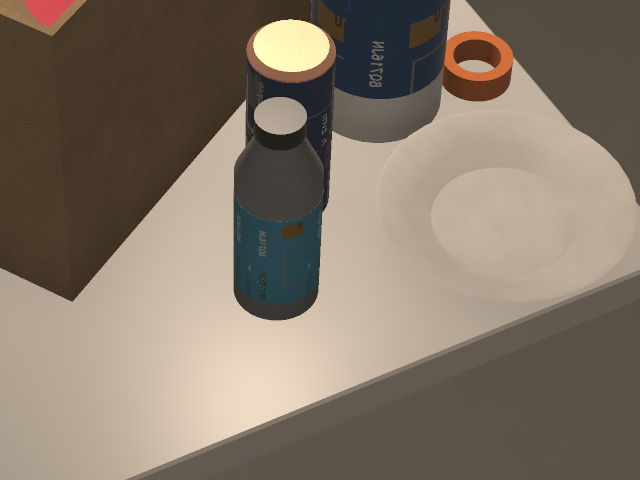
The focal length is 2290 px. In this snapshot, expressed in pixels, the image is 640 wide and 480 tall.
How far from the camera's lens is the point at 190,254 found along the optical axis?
55.78 inches

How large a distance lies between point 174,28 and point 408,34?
6.00 inches

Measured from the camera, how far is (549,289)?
138.4 cm

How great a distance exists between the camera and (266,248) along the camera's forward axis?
52.58 inches

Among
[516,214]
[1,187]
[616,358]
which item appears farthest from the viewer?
[616,358]

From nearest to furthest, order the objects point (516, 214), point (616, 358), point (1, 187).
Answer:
point (1, 187) < point (516, 214) < point (616, 358)

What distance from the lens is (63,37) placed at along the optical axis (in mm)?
1237

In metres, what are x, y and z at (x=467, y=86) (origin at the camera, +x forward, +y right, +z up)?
(1.506, 0.097, 0.101)

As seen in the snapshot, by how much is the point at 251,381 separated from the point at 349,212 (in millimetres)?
149

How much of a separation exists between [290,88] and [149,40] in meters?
0.087

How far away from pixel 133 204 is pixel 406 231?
17.0cm

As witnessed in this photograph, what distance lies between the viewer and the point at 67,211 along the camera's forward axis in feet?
4.364

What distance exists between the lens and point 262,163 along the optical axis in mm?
1299

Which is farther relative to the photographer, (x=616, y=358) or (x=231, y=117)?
(x=616, y=358)

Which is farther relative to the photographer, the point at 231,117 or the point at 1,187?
the point at 231,117

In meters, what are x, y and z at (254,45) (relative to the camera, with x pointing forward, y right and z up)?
(1.349, -0.039, 0.115)

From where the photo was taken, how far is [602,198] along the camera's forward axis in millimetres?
1442

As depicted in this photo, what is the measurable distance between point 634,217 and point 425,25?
0.176 meters

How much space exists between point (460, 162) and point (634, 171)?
900 millimetres

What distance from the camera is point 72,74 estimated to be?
1.265 metres

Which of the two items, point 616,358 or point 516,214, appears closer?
point 516,214

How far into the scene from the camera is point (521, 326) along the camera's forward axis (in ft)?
4.573

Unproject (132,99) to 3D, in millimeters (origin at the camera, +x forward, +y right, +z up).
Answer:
(1349, -111, 83)
